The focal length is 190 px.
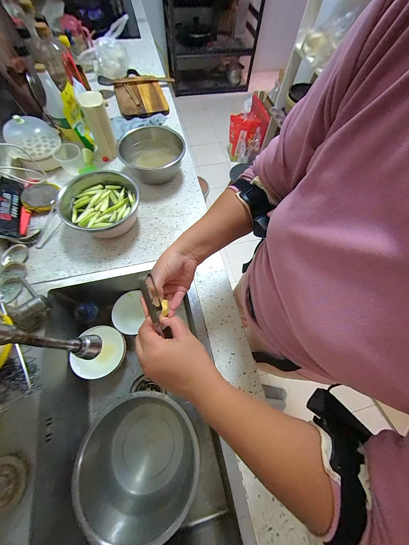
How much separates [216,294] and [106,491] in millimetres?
534

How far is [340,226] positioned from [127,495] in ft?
2.36

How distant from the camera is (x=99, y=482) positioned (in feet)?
1.51

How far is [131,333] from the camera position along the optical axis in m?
0.59

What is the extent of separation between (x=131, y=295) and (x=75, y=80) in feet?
2.38

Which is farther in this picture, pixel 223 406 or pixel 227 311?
pixel 227 311

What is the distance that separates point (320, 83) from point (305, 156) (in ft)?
0.21

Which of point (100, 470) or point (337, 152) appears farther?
point (100, 470)

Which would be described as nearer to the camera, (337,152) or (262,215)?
(337,152)

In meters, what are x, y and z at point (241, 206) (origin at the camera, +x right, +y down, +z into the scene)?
(0.062, -0.111, 0.324)

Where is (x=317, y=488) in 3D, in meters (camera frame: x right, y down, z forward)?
(0.106, 0.202, 0.182)

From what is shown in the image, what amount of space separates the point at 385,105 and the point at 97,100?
28.68 inches

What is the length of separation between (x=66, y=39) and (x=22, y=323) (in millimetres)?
1029

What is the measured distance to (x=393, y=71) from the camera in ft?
0.47

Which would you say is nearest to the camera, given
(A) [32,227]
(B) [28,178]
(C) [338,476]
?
(C) [338,476]

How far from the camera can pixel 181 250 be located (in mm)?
316

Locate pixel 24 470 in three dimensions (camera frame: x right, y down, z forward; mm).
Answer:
(-343, 377, 369)

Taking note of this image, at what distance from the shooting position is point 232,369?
0.45 m

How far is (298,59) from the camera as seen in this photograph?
1.20 meters

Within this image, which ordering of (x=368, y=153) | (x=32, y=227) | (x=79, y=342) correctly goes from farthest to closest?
(x=32, y=227)
(x=79, y=342)
(x=368, y=153)

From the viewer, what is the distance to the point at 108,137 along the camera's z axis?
681mm

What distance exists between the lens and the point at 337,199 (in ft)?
0.60

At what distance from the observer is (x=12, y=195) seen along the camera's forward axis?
0.57 metres
